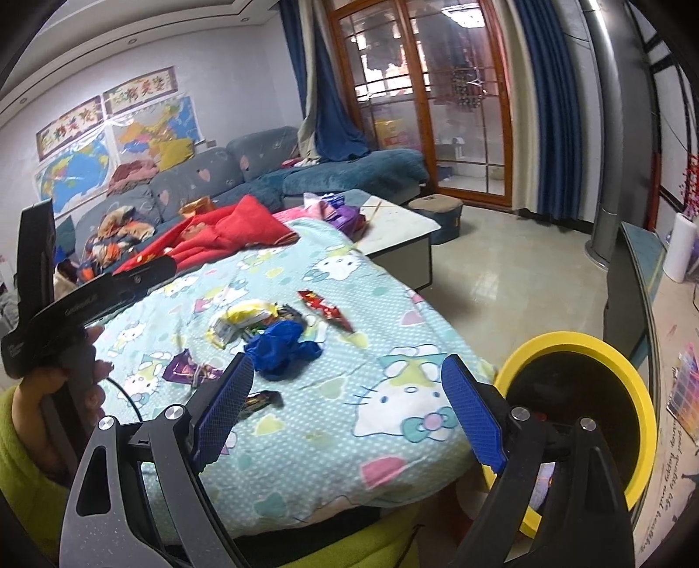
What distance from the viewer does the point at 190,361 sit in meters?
0.266

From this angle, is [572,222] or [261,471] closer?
[261,471]

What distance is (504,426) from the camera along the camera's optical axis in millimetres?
65

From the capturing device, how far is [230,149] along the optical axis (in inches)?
96.44

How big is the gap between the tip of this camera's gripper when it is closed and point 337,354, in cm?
16.2

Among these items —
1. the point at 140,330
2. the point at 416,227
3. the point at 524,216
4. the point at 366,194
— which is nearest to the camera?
the point at 140,330

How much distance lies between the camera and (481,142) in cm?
181.9

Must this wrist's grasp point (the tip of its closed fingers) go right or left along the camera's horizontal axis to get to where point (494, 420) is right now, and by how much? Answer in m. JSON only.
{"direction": "right", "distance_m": 0.046}

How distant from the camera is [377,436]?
0.640 feet

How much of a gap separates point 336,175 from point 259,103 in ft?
6.791

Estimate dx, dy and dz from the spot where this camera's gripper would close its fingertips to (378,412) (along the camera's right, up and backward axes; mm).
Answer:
(26, -74, -88)

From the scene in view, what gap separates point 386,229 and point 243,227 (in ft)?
1.583

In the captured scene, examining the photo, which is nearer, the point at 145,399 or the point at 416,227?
the point at 145,399

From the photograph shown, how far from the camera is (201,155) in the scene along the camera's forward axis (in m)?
2.252

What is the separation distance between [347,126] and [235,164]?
4.060 feet

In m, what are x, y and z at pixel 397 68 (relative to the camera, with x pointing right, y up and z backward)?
(0.472, 2.048, -1.862)

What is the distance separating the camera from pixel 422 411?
0.205 metres

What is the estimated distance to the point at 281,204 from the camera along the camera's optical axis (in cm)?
216.3

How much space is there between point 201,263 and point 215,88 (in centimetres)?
303.4

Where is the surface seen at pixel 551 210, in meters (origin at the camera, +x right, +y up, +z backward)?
(1.423, 0.534, -1.407)

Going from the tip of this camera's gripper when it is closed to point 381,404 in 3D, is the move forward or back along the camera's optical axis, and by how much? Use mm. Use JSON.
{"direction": "forward", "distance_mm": 95}

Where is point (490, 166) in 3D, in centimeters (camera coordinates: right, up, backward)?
(121.9, 102.8, -187.6)

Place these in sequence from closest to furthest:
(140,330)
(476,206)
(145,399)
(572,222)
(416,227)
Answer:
(145,399)
(140,330)
(416,227)
(572,222)
(476,206)

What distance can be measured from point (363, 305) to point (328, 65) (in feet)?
9.122

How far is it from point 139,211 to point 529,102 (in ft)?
10.277

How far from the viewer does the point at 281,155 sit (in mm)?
2707

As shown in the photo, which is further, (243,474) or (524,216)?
(524,216)
